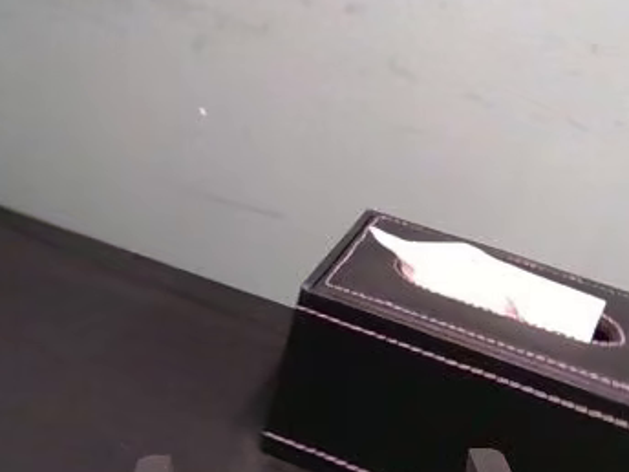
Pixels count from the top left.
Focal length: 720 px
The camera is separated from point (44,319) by 16.5 in.
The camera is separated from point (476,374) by 12.2 in.
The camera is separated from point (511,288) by 13.9 in.
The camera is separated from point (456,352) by 12.1 in.
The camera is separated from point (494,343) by 12.4 in.
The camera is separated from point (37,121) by 32.3 in.
